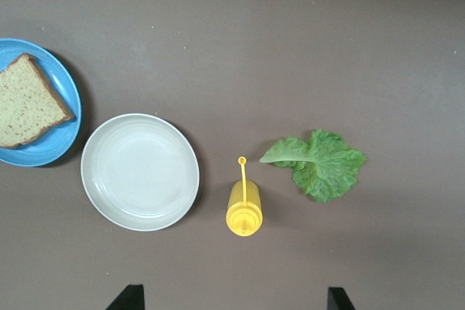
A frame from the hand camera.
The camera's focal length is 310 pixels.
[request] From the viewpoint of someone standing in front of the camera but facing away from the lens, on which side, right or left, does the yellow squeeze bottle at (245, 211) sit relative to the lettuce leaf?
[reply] left
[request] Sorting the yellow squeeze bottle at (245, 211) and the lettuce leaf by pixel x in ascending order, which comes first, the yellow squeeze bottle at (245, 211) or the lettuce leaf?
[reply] the yellow squeeze bottle
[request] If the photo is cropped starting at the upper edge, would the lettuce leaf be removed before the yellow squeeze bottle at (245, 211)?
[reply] yes
